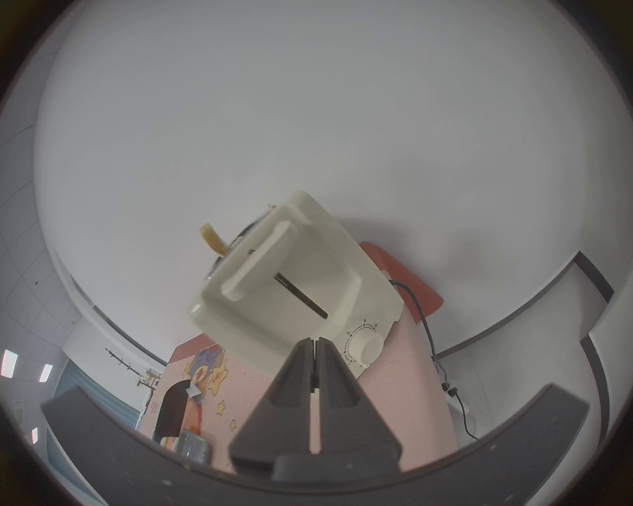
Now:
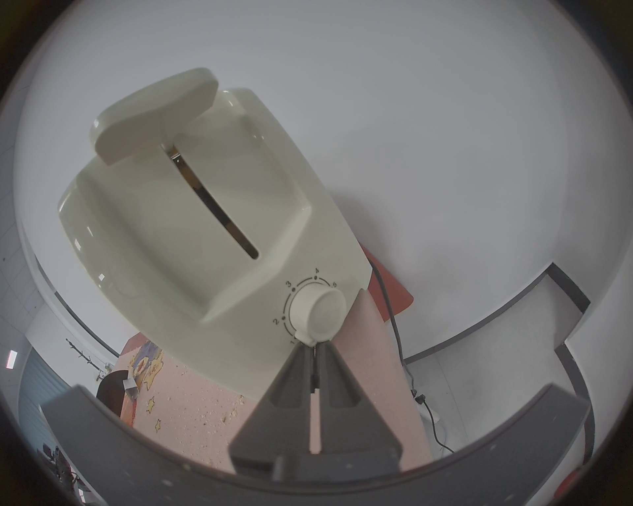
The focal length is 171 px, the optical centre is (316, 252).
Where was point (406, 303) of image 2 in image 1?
[436, 305]
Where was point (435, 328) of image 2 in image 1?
[465, 323]
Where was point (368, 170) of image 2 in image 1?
[395, 194]
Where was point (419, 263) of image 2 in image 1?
[446, 267]
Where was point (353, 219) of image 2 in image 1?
[385, 236]
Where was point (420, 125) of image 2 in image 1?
[440, 146]
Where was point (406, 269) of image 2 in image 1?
[435, 274]
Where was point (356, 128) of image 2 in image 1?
[382, 159]
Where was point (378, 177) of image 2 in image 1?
[405, 198]
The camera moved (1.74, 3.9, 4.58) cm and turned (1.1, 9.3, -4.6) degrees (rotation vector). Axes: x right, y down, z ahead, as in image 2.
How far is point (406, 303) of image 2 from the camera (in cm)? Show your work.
Same point in image 1: (436, 305)
Lens distortion: too large to triangulate
Estimated depth ≈ 33.8 cm
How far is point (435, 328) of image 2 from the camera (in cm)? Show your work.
Same point in image 1: (465, 323)
Lens distortion: too large to triangulate
Estimated depth ≈ 47.7 cm
